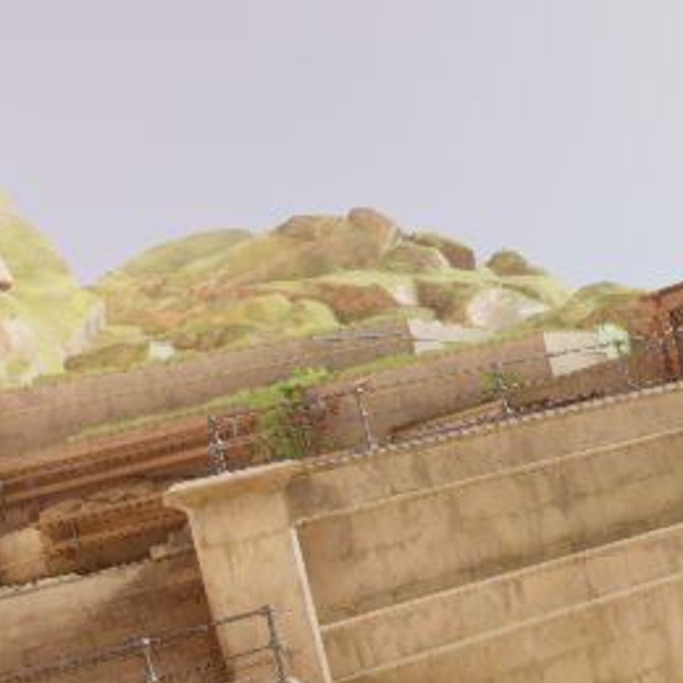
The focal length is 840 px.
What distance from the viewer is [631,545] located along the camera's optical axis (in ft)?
38.1

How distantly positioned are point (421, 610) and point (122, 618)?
13.0 feet

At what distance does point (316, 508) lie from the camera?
1116cm

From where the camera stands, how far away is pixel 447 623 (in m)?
10.8

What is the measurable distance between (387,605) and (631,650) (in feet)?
12.0

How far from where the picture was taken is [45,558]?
52.8 ft

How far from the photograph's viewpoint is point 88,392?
20580mm

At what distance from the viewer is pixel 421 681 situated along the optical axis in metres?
10.6

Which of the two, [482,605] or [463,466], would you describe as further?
[463,466]

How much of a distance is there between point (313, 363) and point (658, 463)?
10.6m

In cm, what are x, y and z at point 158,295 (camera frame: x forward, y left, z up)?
(3372, 666, 147)

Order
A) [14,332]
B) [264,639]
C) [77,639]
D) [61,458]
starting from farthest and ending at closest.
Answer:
1. [14,332]
2. [61,458]
3. [77,639]
4. [264,639]

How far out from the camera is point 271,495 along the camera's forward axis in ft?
34.3

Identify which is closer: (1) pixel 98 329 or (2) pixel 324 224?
(1) pixel 98 329

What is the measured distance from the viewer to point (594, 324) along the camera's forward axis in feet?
75.0

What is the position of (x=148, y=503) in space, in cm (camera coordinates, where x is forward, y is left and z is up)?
(1605, 351, -311)

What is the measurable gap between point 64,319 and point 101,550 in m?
15.0

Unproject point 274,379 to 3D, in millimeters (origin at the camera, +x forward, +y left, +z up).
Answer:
(21123, 1526, -1064)

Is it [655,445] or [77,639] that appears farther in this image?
[655,445]

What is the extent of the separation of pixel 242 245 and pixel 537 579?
2637cm

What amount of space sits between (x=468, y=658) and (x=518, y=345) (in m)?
9.81

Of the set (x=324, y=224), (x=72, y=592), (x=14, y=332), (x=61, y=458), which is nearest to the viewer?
(x=72, y=592)

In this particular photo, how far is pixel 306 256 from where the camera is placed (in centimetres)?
3359
